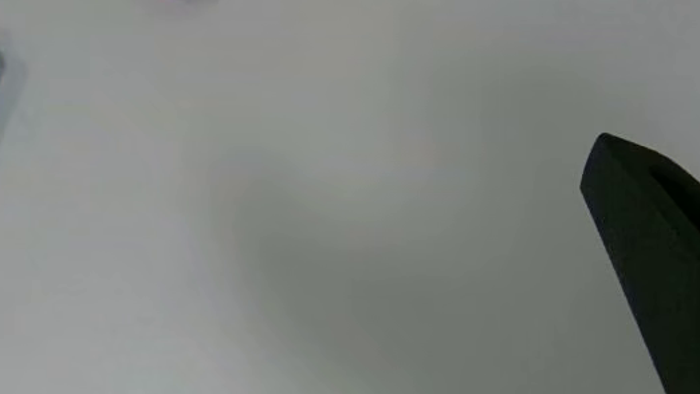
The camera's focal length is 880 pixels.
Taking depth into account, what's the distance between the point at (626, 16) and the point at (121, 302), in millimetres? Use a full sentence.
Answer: A straight line from the point at (626, 16) to the point at (121, 302) would be 190 mm long.
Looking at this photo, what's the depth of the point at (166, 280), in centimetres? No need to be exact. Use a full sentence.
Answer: The point at (166, 280) has a depth from the camera of 28 cm.
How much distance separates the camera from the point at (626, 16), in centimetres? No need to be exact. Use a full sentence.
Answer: From the lens, the point at (626, 16) is about 31 cm away.
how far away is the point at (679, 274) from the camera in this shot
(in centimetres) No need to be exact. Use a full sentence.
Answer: Along the camera's viewing axis, the point at (679, 274) is 11 cm out.
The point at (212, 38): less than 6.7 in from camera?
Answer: no
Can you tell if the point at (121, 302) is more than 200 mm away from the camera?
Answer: yes
